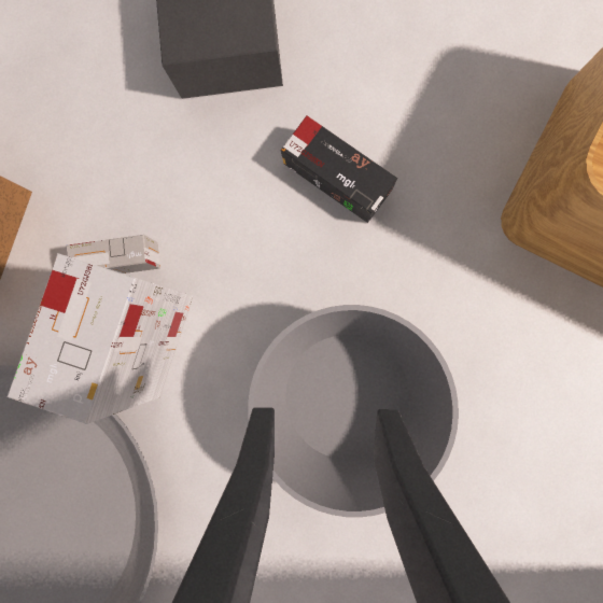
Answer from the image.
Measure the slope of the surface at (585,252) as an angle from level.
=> 90 degrees
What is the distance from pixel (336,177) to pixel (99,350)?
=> 196 mm
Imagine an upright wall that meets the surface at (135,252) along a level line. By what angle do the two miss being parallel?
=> 90 degrees
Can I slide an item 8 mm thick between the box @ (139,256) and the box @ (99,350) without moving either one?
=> No
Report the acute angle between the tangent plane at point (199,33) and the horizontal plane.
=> 0 degrees
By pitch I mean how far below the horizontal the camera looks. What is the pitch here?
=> 85 degrees
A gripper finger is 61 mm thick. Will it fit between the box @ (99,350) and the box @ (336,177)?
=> Yes
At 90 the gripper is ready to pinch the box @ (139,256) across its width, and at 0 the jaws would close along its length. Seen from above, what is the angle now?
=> 8 degrees
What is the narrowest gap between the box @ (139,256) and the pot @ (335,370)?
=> 113 mm
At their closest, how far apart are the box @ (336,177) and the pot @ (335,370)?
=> 73 mm
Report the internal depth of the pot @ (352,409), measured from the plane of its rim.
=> 63 mm
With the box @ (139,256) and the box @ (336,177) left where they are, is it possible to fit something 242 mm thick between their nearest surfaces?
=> No
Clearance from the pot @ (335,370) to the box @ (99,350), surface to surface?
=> 71 mm
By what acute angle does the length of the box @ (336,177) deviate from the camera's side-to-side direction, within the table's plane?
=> 36 degrees
